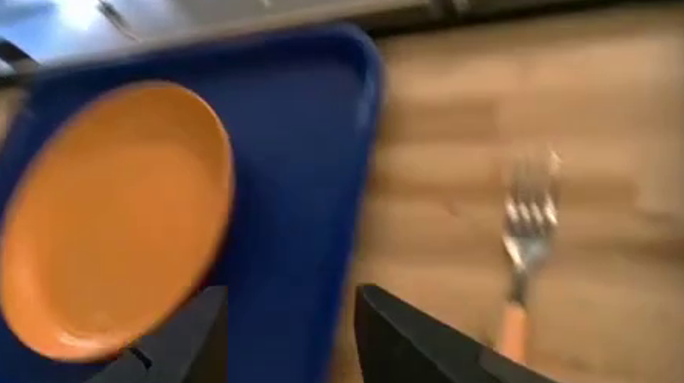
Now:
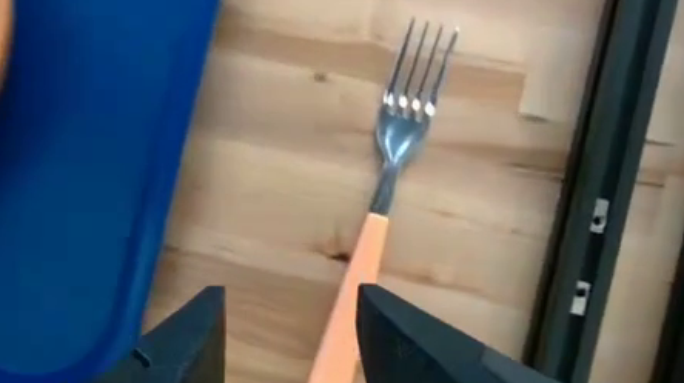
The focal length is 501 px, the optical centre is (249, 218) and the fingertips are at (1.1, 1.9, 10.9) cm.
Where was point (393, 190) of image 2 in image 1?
[526, 286]
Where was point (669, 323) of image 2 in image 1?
out of view
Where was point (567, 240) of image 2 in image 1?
out of view
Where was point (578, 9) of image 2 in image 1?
[676, 125]
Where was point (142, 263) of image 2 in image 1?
[317, 356]
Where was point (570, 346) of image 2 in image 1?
out of view
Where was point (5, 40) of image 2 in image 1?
[228, 204]
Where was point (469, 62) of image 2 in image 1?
[580, 181]
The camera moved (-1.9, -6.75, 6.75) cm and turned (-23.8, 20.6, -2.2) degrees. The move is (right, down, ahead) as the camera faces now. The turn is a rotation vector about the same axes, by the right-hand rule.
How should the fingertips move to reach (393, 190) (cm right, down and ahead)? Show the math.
Match in image 1: (526, 286)
Lens distortion: small
With the camera's turn undone = (526, 286) rotated by (23.8, -20.6, 2.2) degrees = (326, 82)
Shift in y = 82 - 190 = -108 px
Pixels from centre = 82 - 218 = -136 px
Depth = (focal length * move down - pixels from centre * move ahead) / shift = (501 * (-6.75) - (-136) * 6.75) / (-108) = (-3381.75 - (-918)) / (-108) = -2463.75 / (-108) = 22.8 cm
Right of the camera = (x - centre x) * depth / focal length = (393 - 249) * 22.8 / 501 = 6.6 cm
Down from the camera = (y - centre y) * depth / focal length = (190 - 218) * 22.8 / 501 = -1.3 cm
Offset = (right, down, depth) - fingertips = (6.6, -1.3, 22.8) - (1.1, 1.9, 10.9) = (5.5, -3.2, 11.9) cm
Is that point where the fingertips would close? no
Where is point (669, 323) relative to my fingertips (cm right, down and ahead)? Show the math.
Match in image 1: out of view, so can't triangulate
Depth by eye: about 21.4 cm
Right of the camera: about 18.2 cm
Down from the camera: about 4.6 cm
Offset = (right, down, depth) - fingertips = (18.2, 4.6, 21.4) - (1.1, 1.9, 10.9) = (17.1, 2.7, 10.5) cm
Is that point where the fingertips would close? no
